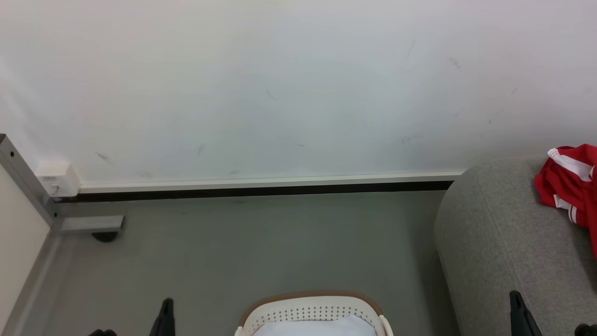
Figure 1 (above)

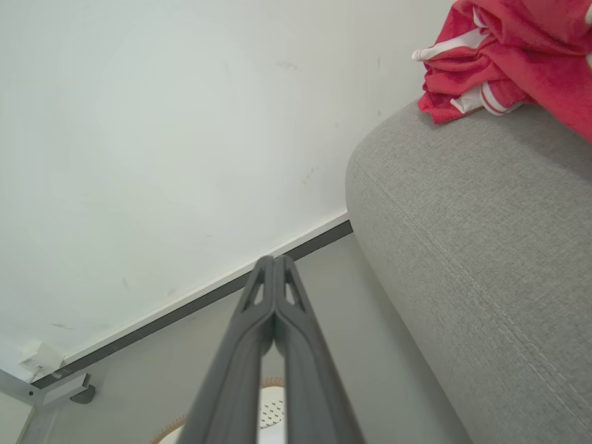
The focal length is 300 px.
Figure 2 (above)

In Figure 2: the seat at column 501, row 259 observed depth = 210 millimetres.
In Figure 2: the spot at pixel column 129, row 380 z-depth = 789 millimetres.
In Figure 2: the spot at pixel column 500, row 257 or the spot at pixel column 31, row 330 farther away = The spot at pixel column 31, row 330.
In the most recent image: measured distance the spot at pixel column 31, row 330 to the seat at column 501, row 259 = 1161 millimetres.
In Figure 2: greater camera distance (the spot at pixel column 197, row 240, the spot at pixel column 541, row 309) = The spot at pixel column 197, row 240.
